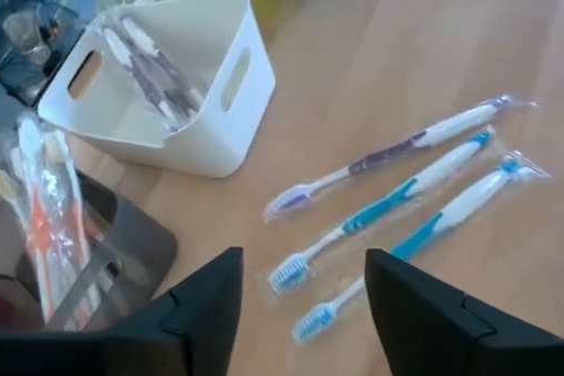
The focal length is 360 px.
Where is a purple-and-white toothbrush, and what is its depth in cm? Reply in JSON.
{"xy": [295, 198], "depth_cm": 27.9}
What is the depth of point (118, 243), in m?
0.24
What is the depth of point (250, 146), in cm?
32.5
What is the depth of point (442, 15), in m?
0.31
